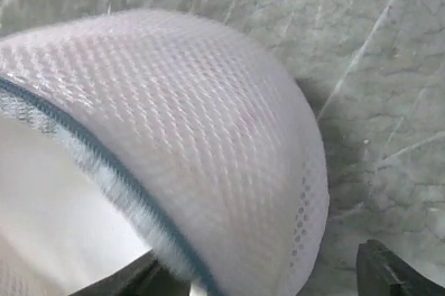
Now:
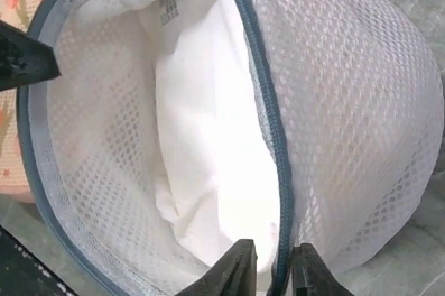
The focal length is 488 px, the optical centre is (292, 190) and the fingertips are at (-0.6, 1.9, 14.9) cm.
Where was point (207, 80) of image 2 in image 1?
[52, 205]
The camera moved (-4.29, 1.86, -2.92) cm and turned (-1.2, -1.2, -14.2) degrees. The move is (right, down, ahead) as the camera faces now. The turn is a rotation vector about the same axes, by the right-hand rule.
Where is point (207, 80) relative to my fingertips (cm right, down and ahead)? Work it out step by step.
In image 1: (52, 205)
Lens distortion: small
Without the rotation = (52, 205) rotated by (1.2, 1.2, 14.2) degrees = (69, 137)
Disparity in x = 69 - 207 = -138 px
Pixels from centre = 69 - 292 = -223 px
Depth = (focal length * move right - pixels from centre * move ahead) / disparity = (488 * (-4.29) - (-223) * (-2.92)) / (-138) = (-2093.52 - 651.16) / (-138) = -2744.68 / (-138) = 19.9 cm
Right of the camera = (x - centre x) * depth / focal length = (207 - 292) * 19.9 / 488 = -3.5 cm
Down from the camera = (y - centre y) * depth / focal length = (80 - 190) * 19.9 / 488 = -4.5 cm
From the fingertips = (right, down, depth) - fingertips = (-3.5, -4.5, 19.9) - (-0.6, 1.9, 14.9) = (-2.9, -6.4, 5.0) cm
Would the fingertips close on that exact spot? no
